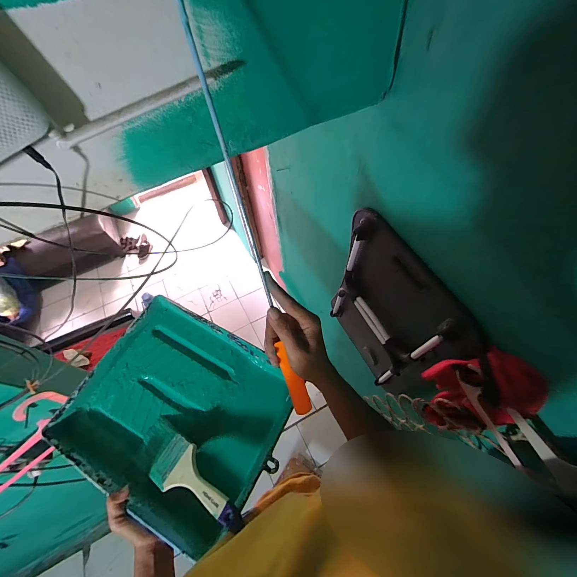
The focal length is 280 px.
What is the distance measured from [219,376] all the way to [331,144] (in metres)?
0.582

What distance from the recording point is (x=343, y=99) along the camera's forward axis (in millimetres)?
414

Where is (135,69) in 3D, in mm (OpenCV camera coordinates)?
(-153, -219, 281)

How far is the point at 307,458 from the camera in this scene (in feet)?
6.300

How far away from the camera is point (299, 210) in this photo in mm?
1111

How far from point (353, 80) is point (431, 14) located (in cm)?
11.1

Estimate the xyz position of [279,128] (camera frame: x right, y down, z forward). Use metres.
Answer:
(-0.012, -0.229, 0.401)

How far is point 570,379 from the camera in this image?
35.6cm

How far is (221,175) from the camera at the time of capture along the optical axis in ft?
8.815

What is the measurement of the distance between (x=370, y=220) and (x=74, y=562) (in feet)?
8.970

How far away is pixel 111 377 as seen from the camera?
1.700 feet

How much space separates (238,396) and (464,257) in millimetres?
451

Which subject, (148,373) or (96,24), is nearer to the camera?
(96,24)

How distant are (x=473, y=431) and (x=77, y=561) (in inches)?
101.56

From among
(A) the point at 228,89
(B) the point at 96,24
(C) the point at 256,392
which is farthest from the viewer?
(C) the point at 256,392

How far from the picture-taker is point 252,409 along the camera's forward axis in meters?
0.510

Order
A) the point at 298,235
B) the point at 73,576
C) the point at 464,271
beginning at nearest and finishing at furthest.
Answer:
the point at 464,271, the point at 298,235, the point at 73,576

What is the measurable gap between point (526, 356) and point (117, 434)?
664 mm

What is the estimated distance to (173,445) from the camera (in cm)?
45.6

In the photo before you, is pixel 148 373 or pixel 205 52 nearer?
pixel 205 52

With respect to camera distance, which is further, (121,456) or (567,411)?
(121,456)

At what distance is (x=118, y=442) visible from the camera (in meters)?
0.477

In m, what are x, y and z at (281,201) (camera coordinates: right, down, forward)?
(-0.030, -0.381, 1.228)
